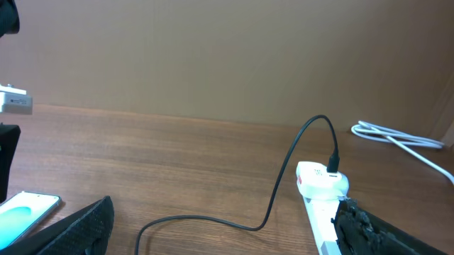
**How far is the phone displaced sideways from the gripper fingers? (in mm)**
270 left

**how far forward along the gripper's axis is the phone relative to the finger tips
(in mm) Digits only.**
166

